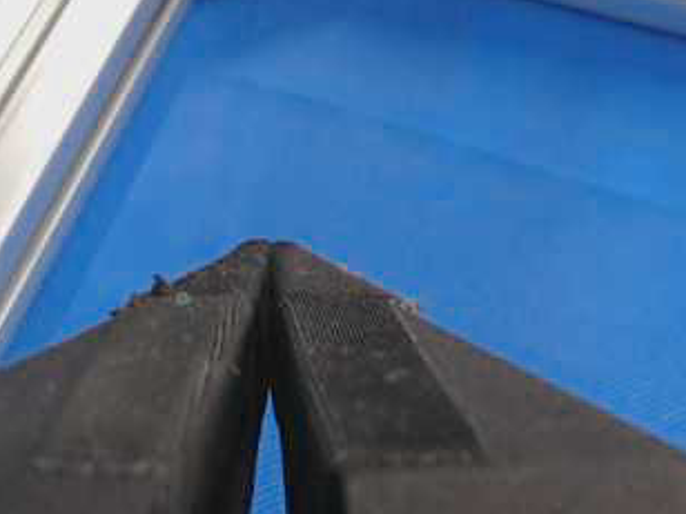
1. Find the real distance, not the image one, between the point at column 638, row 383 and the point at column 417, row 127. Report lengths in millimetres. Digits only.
76
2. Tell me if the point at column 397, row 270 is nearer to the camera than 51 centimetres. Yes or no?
yes
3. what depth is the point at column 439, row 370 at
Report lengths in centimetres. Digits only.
9.9
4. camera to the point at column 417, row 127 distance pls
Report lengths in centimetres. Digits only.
31.3
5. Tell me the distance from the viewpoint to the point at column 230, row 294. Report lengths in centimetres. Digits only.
12.9
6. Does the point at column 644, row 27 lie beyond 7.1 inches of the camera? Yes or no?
yes
